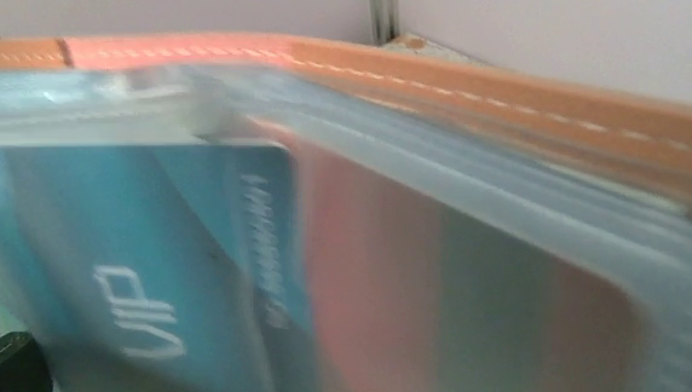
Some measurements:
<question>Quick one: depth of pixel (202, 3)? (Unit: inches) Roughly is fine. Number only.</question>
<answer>23</answer>
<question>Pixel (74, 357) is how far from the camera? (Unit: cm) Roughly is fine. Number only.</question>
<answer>9</answer>
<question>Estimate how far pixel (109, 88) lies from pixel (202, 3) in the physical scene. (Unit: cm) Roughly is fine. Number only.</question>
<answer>57</answer>
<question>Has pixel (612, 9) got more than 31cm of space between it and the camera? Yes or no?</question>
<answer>Yes</answer>
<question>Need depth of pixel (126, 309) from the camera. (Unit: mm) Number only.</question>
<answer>78</answer>
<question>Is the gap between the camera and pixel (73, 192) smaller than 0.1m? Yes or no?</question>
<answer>Yes</answer>
